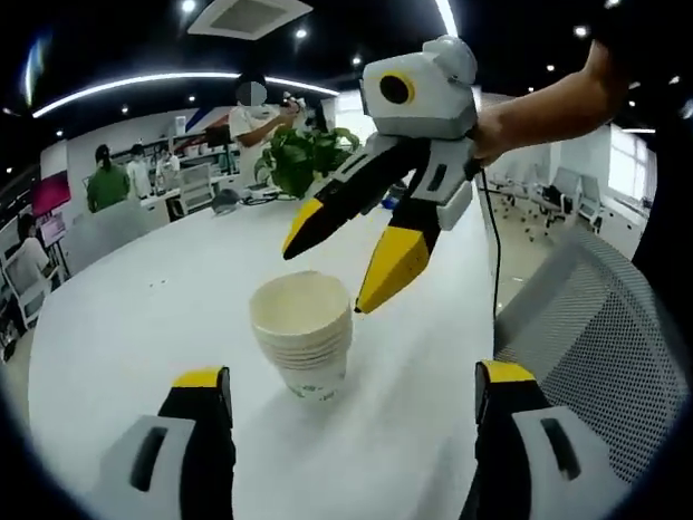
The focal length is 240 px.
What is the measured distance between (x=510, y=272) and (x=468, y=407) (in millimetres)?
2157

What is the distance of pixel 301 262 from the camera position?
0.458 m

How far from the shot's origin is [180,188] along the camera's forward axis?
2.203m

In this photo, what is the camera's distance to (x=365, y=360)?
24.2 cm

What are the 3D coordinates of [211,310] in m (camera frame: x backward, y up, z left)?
(-0.325, -0.081, 0.215)

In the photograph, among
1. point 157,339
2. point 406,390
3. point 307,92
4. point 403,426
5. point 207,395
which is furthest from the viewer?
point 307,92

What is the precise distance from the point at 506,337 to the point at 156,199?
316.0 cm

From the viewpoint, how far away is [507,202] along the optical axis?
3849mm

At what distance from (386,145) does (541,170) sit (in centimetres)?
509.0

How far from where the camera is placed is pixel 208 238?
625 mm

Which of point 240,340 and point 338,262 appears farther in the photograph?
point 338,262

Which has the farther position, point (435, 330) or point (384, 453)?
point (435, 330)

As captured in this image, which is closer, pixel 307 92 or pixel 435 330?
pixel 435 330

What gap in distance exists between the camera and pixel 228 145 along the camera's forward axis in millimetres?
3795

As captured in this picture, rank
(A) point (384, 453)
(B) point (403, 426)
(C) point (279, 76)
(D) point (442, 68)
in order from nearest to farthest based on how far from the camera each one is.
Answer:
(D) point (442, 68), (A) point (384, 453), (B) point (403, 426), (C) point (279, 76)

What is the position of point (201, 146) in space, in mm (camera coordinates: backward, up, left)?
(-4249, 2607, 3381)

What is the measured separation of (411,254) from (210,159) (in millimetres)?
5718

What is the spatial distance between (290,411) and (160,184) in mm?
4098

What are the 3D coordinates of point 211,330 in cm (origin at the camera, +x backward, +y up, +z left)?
(-28.5, -10.1, 19.2)

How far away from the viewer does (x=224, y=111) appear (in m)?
4.574

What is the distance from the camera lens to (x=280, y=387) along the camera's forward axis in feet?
0.697

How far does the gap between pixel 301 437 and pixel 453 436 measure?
135mm

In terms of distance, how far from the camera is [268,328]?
140 millimetres
